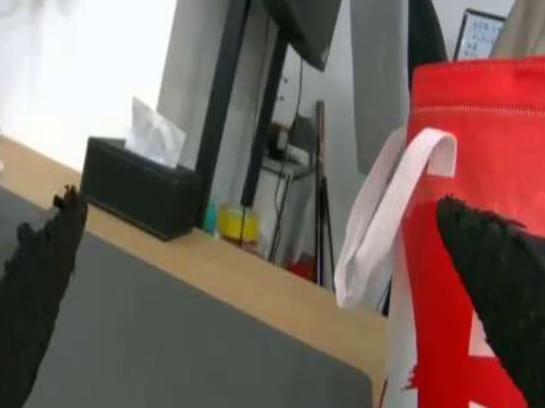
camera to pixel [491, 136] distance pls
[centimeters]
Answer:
Roughly 27.5 centimeters.
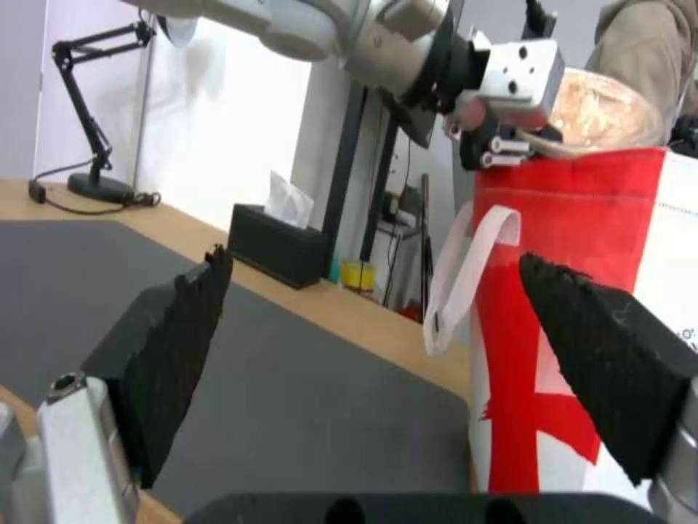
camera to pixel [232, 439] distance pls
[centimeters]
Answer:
Roughly 35.5 centimeters.
